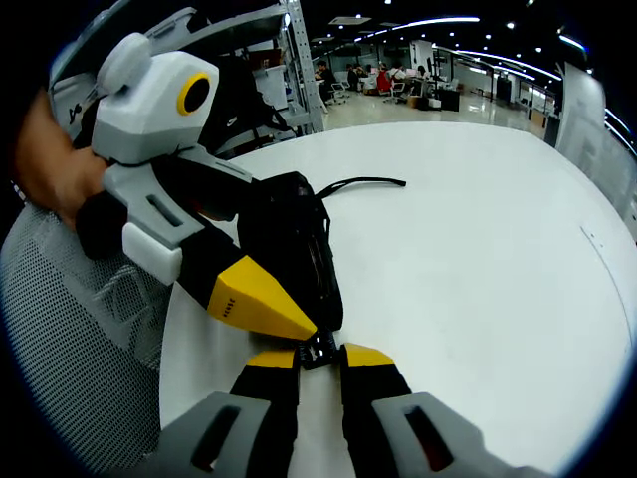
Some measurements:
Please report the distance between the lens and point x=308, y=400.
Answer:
10.3 centimetres
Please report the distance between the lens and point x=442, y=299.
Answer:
13.4 centimetres
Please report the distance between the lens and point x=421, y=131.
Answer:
37.1 centimetres
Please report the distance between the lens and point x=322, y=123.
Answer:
82.8 centimetres
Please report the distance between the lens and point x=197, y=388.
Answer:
11.0 centimetres
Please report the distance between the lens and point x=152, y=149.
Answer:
8.2 centimetres
